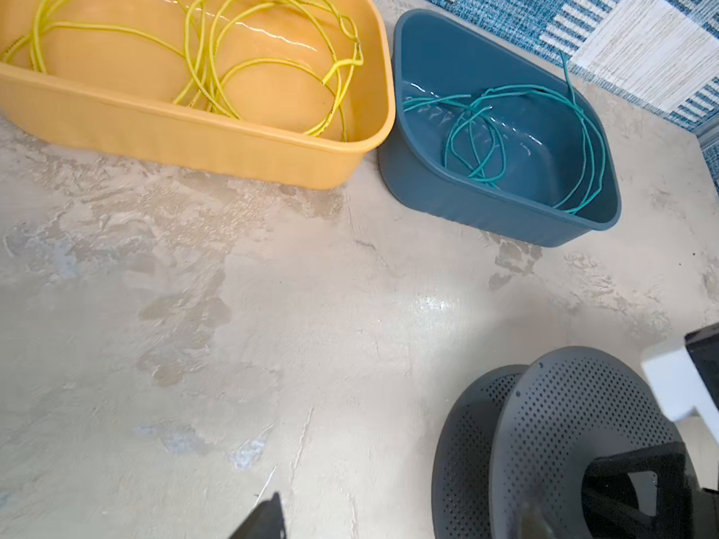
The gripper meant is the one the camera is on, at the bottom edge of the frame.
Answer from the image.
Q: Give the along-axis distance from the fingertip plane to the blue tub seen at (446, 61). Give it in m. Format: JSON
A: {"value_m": 0.359}
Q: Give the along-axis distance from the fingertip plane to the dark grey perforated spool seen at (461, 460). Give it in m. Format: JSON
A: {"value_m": 0.137}
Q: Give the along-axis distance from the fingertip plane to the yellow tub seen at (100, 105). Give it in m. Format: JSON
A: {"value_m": 0.156}
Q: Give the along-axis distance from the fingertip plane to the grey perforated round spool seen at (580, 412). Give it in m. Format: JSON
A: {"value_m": 0.138}
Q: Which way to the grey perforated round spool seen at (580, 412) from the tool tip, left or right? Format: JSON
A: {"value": "right"}
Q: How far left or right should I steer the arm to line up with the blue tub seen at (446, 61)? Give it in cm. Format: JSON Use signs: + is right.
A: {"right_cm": 4.9}
